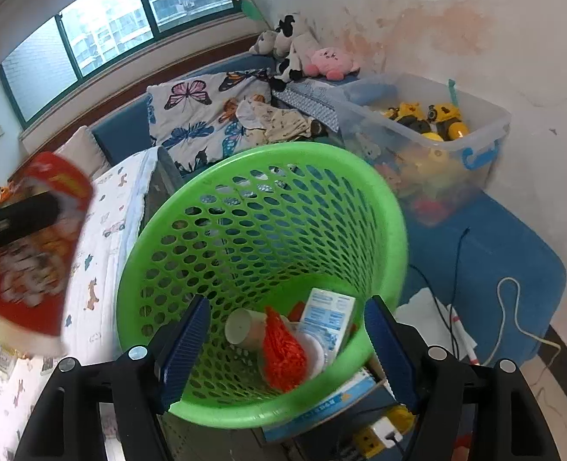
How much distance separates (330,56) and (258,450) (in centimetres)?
117.8

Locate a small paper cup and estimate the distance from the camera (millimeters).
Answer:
(244, 325), 331 millimeters

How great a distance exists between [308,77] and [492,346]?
3.645 feet

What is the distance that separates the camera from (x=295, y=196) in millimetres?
315

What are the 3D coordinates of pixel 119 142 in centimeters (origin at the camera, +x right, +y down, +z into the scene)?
(-80.6, -43.1, 107.7)

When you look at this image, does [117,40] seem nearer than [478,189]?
No

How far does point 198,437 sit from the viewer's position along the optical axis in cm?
17.6

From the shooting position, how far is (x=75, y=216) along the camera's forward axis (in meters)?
0.125

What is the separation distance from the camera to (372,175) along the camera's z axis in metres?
0.202

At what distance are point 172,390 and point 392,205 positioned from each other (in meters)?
0.171

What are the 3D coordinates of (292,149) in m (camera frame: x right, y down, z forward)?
(0.009, -0.085, 0.270)

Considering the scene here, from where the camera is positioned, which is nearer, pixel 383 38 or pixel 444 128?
pixel 444 128

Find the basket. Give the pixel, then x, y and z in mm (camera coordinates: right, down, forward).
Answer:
[328, 194], at (48, -39, 279)

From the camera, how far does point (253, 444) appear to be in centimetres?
26.6

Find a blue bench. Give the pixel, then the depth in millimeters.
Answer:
[501, 263], 434 millimeters

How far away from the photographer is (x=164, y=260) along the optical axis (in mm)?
283

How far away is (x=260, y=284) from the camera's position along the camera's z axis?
0.415 metres

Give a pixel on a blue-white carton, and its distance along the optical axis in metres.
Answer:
(326,319), 0.330 metres

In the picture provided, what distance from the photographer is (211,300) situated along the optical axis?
13.41 inches

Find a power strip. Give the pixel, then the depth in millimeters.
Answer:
[376,431], 283 millimeters

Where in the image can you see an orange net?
(283, 351)

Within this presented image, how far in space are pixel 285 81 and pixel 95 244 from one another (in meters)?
1.056

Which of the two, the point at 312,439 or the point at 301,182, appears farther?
the point at 312,439
